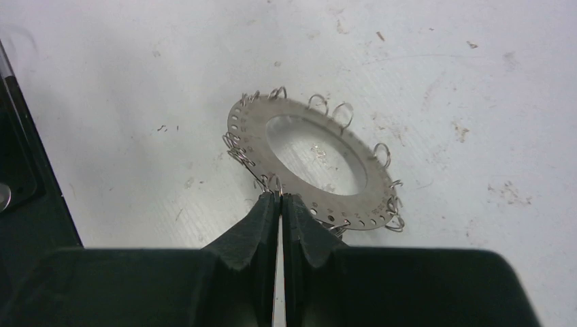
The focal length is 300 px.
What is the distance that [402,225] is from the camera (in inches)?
10.10

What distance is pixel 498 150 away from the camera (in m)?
0.270

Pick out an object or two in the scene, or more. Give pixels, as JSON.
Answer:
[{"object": "keyring", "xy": [309, 153]}]

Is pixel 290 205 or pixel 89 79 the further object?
pixel 89 79

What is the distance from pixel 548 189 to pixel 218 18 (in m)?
0.357

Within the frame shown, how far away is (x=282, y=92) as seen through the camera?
0.289 m

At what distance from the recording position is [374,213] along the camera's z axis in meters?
0.200

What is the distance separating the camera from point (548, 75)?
0.939 ft

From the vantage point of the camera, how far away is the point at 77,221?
0.871ft

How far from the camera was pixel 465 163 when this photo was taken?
0.268 metres

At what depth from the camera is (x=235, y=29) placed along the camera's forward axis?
30.9 cm

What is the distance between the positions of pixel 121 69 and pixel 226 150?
143 millimetres

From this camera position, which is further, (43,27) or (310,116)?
(43,27)

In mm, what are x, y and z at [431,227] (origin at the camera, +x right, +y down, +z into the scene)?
(126, 56, 256)

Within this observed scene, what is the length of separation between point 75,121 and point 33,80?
2.74 inches

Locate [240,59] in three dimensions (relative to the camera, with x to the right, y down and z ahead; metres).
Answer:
(-0.047, -0.105, 0.300)

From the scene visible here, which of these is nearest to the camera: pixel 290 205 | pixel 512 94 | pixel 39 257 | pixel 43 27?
pixel 290 205

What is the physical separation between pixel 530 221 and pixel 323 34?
258mm
